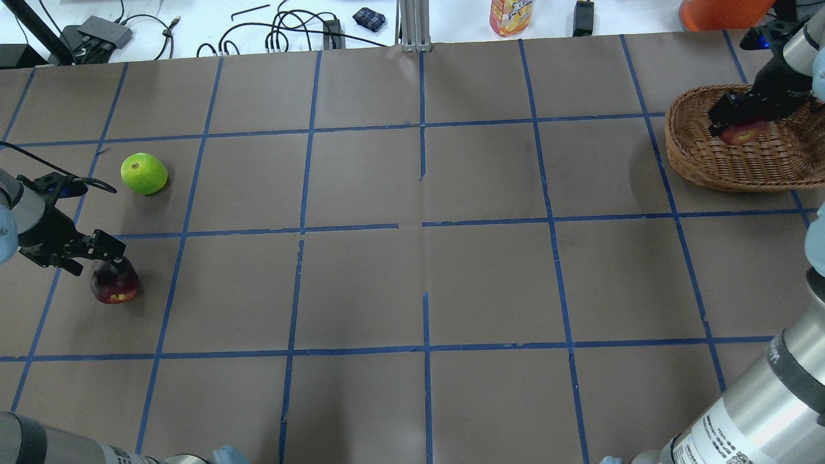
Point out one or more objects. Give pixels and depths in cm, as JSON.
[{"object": "dark blue small pouch", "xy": [372, 20], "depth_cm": 120.4}, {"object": "orange juice bottle", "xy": [506, 17], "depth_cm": 116.0}, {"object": "black allen key", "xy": [261, 7], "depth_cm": 128.2}, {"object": "orange cylindrical container", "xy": [695, 15], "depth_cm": 110.6}, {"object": "aluminium frame post", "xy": [415, 14], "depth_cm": 97.5}]
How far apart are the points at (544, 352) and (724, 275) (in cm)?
35.8
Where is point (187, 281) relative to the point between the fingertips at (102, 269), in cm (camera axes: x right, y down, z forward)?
13.3, 2.8, 4.1
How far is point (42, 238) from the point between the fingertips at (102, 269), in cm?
15.1
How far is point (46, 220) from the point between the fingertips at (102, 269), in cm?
15.2
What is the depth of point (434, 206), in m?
0.901
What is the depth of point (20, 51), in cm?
116.9
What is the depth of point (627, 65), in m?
1.021
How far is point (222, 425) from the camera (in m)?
0.749
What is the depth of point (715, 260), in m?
0.828
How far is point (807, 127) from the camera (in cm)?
89.8
